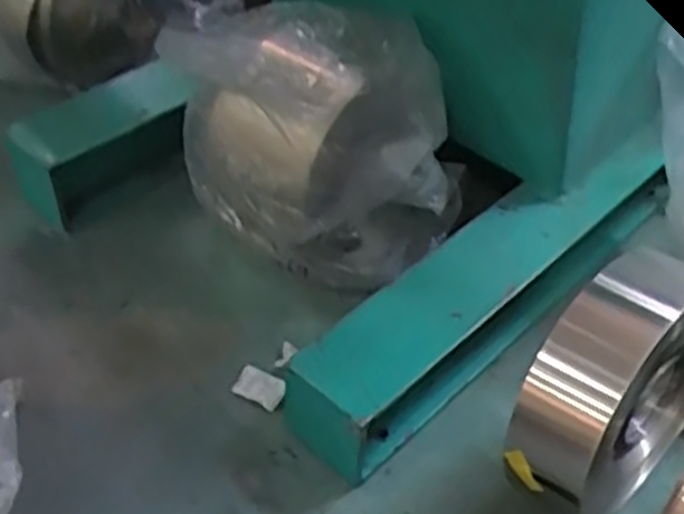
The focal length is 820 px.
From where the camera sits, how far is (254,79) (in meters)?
0.868

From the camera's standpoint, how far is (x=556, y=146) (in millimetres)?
898

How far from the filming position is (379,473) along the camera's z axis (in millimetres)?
791

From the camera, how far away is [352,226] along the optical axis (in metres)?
0.904

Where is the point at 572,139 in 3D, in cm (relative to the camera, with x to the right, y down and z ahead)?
(25.1, -12.8, 88.8)

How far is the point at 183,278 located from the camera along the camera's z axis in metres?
0.930

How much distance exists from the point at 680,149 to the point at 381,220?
1.088 ft

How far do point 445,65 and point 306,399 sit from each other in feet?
1.256

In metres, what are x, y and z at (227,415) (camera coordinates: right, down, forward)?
(-0.116, 0.160, 0.833)

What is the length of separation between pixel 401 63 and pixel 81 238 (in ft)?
1.344

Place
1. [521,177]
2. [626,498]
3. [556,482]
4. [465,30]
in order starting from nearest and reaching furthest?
1. [556,482]
2. [626,498]
3. [465,30]
4. [521,177]

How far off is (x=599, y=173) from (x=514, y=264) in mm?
173

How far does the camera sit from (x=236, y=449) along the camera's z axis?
80.2cm

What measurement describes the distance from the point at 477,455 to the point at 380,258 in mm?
242

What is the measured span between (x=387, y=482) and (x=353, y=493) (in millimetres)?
36

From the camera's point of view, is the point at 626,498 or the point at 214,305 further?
the point at 214,305

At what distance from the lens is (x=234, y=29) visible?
943 millimetres

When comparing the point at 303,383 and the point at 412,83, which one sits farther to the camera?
the point at 412,83

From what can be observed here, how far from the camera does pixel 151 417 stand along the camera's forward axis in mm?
822

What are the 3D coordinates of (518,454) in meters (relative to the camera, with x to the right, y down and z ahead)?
(0.145, 0.163, 0.674)

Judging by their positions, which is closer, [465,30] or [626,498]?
[626,498]

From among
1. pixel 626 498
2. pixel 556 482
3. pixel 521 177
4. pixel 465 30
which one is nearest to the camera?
pixel 556 482

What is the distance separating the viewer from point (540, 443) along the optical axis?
0.658 m
